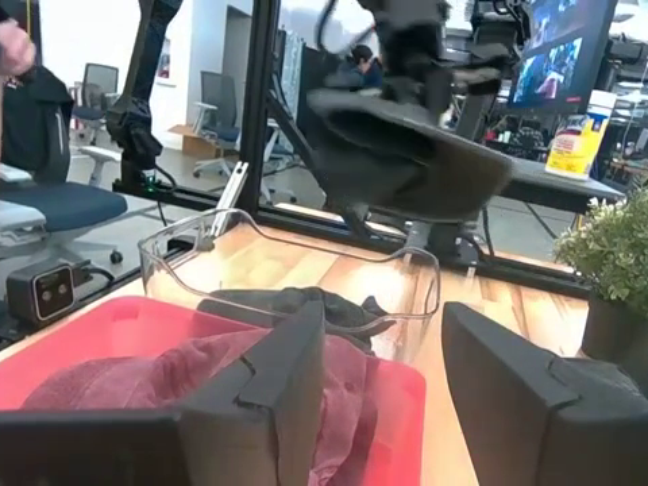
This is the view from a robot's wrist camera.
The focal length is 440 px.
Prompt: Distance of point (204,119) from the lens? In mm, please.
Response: ~5294 millimetres

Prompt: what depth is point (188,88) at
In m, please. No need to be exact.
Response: ~5.27 metres

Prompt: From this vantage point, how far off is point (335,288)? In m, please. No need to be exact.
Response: ~0.61 metres

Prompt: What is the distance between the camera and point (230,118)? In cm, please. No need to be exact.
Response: ~525 centimetres

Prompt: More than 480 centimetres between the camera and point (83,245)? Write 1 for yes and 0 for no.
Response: 0

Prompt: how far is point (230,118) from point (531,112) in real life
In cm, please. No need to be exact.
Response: ~453 centimetres

